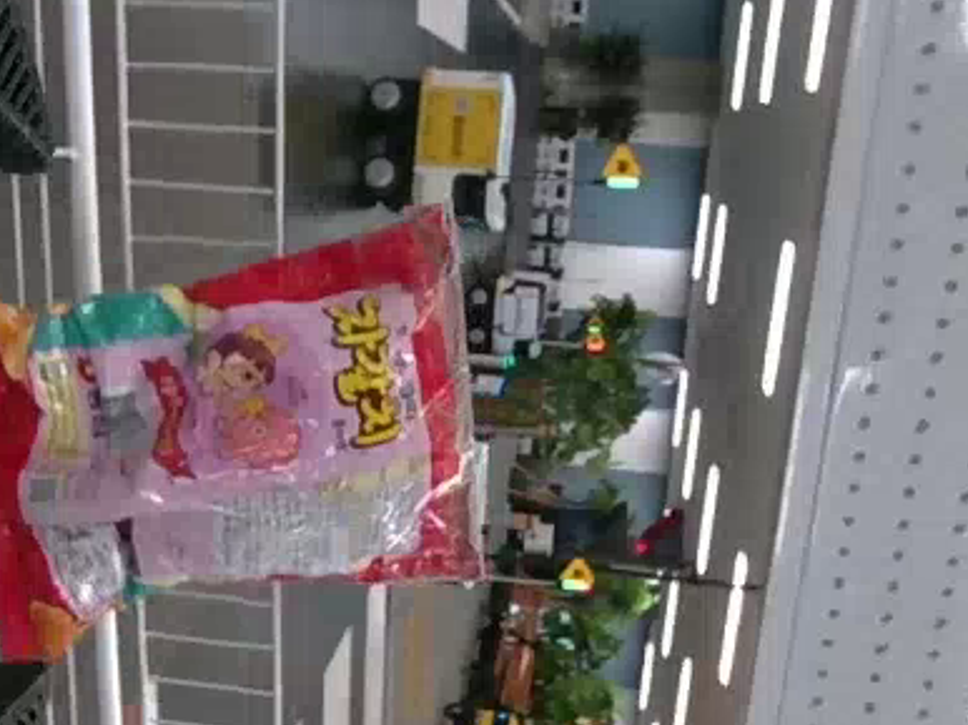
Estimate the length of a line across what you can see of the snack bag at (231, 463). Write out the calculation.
True size ≈ 13.1 cm
Endpoints: (199, 285), (253, 579)
Size in the image = sqrt((253 - 199)^2 + (579 - 285)^2) = 299 px
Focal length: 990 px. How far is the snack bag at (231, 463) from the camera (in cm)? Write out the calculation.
Distance from the camera = focal length * true size / size in the image = 990 * 13.1 / 299 = 43.4 cm
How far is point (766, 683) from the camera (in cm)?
48.7
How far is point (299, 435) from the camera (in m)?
0.412
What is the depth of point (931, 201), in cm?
41.9
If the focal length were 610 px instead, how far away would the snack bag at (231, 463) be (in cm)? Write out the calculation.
Distance from the camera = focal length * true size / size in the image = 610 * 13.1 / 299 = 26.7 cm
